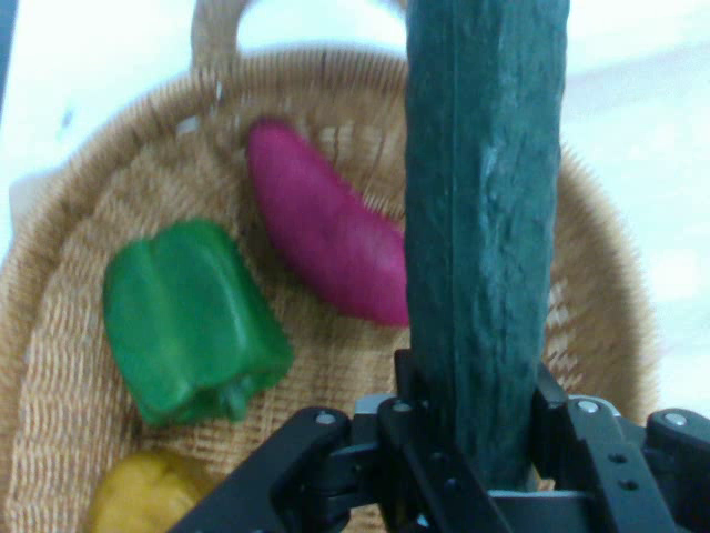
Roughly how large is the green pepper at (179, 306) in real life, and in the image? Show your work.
True size ≈ 8.6 cm
Edge pixels: (147, 240), (234, 418)
Size in the image = √((234 − 147)² + (418 − 240)²) = 198 px
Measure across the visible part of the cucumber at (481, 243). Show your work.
True size ≈ 3.0 cm
Edge pixels: (405, 242), (553, 244)
Size in the image = √((553 − 405)² + (244 − 242)²) = 148 px
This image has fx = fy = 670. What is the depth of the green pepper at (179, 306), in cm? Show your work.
Depth = focal length × true size ÷ size in the image = 670 × 8.6 ÷ 198 = 29.1 cm
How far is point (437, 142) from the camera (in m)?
0.13
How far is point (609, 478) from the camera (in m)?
0.10
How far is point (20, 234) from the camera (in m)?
0.27
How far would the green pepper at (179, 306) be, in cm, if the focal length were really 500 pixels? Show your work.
Depth = focal length × true size ÷ size in the image = 500 × 8.6 ÷ 198 = 21.7 cm
